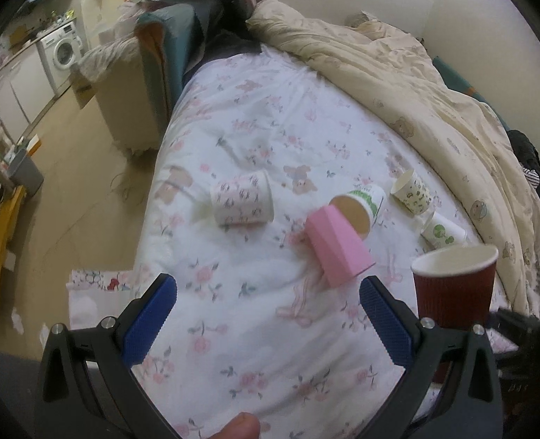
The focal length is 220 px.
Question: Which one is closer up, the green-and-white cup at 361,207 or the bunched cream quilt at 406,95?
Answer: the green-and-white cup

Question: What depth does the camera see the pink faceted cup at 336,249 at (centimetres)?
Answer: 24.2 centimeters

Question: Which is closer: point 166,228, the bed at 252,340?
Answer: the bed at 252,340

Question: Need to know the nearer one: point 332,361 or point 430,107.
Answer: point 332,361

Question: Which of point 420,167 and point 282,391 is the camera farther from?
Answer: point 420,167

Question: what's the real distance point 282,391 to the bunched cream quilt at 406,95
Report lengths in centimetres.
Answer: 71.5 centimeters

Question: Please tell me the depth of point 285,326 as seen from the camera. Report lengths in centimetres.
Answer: 23.2 centimeters

